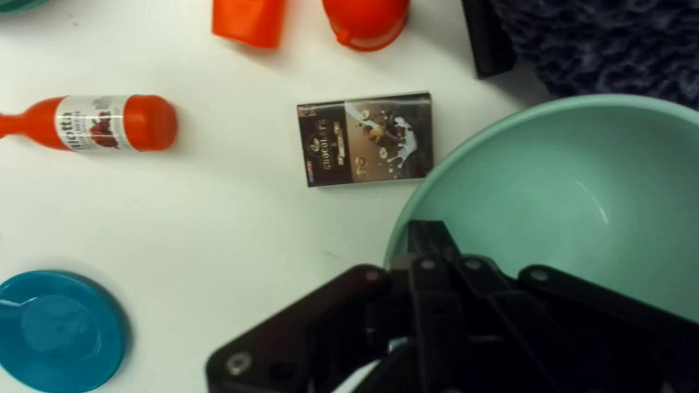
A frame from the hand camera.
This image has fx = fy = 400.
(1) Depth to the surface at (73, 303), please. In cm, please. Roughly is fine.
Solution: 28cm.
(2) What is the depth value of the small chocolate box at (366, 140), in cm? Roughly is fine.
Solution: 23cm.
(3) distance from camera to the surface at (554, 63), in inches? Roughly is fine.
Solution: 7in.
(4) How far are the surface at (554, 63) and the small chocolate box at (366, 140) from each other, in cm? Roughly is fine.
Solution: 10cm.
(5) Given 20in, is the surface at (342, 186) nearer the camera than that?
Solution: Yes.
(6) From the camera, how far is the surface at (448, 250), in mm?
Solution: 140mm.
